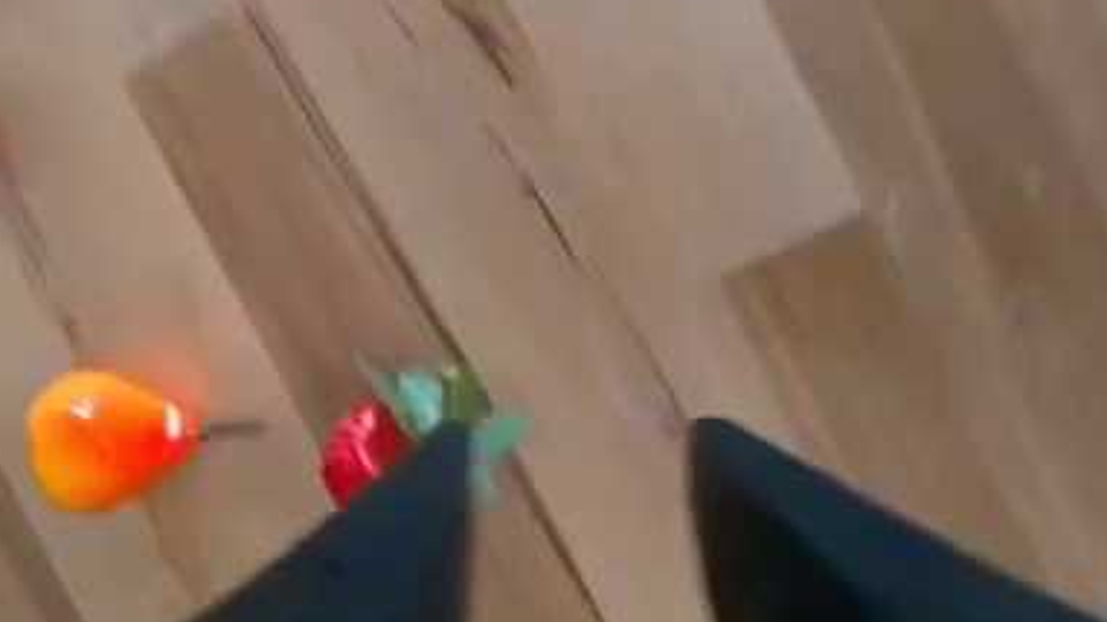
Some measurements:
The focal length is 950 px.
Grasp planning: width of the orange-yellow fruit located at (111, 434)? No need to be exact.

3 cm.

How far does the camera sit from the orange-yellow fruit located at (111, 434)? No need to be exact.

21 cm.

